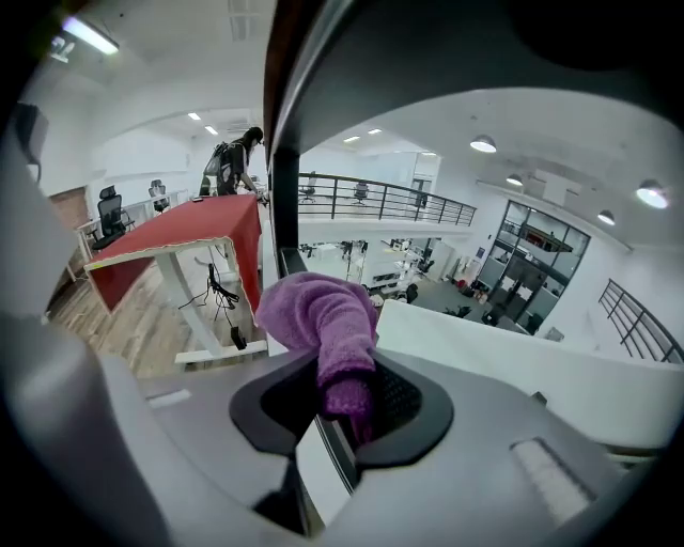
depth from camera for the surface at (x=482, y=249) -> 18.6 feet
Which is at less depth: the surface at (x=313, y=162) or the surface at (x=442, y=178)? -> the surface at (x=442, y=178)
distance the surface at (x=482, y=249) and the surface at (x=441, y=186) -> 11.6 feet
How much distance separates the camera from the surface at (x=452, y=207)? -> 15.6 feet
